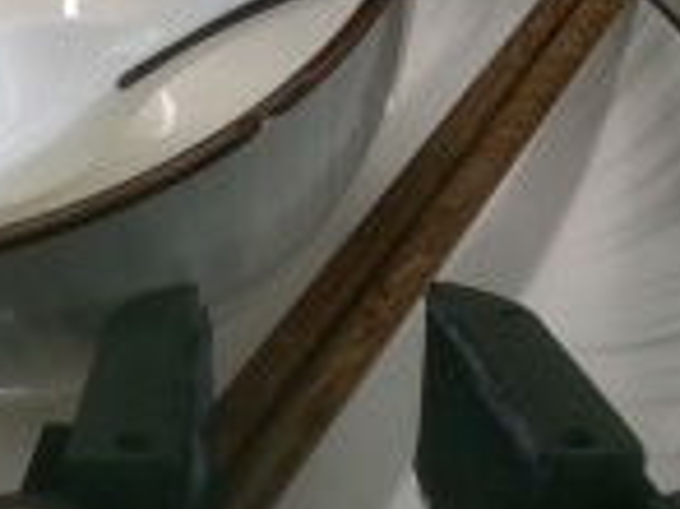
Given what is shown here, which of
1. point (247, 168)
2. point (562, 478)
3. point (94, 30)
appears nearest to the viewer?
point (562, 478)

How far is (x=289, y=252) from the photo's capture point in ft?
0.389

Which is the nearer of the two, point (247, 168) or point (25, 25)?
point (247, 168)

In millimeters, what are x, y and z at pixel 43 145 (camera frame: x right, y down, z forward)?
(-44, -16, 146)

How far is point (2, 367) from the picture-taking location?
0.106 m

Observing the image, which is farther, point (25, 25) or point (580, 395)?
point (25, 25)

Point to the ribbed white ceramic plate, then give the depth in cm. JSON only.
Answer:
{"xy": [649, 247], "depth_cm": 16.0}

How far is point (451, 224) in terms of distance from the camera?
0.137m

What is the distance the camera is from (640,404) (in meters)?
0.147

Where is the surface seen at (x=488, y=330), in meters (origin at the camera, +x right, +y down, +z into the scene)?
(0.013, 0.007, 0.094)

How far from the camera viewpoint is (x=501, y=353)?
0.293 feet

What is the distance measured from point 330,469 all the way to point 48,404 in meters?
0.044

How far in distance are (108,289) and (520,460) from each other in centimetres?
4.3

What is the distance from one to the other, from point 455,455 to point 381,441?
2.31 inches

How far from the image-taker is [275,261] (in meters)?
0.117

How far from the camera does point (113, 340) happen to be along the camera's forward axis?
0.304 ft

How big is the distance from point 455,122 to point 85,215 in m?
0.075

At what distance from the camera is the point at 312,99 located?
0.325 feet
